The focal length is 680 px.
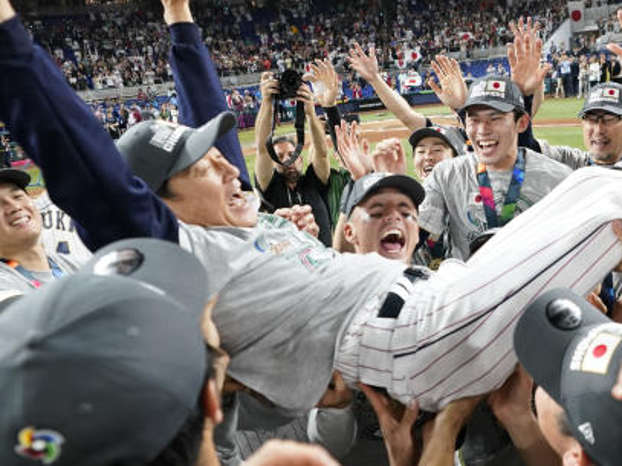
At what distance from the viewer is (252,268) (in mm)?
2477

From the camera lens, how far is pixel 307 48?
4345cm

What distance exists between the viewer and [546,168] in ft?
15.1

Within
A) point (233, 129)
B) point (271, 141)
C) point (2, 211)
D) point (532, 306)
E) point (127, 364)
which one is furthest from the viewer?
point (271, 141)

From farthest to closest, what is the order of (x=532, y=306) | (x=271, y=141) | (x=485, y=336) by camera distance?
1. (x=271, y=141)
2. (x=485, y=336)
3. (x=532, y=306)

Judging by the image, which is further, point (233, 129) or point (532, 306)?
point (233, 129)

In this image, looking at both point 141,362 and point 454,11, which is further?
point 454,11

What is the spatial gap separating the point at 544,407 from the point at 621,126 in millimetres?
3483

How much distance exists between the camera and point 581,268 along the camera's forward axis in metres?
2.37

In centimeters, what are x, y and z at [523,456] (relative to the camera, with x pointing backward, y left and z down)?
(-236, -78, 83)

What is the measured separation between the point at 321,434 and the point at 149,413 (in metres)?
1.70

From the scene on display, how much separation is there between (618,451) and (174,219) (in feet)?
4.92

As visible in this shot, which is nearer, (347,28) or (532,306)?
(532,306)

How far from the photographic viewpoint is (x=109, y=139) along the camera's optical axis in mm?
2104

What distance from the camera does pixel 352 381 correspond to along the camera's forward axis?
255 cm

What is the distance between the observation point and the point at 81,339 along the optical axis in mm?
1277

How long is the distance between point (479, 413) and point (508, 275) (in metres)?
0.75

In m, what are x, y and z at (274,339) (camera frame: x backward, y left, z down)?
(-2.45, 0.11, 0.38)

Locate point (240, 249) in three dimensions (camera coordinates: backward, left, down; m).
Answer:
(-2.53, 0.22, 0.07)

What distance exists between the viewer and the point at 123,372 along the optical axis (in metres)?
1.26

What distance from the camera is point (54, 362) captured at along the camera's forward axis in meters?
1.26

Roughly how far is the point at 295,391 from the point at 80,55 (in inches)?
1630

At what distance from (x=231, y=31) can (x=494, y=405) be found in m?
44.3
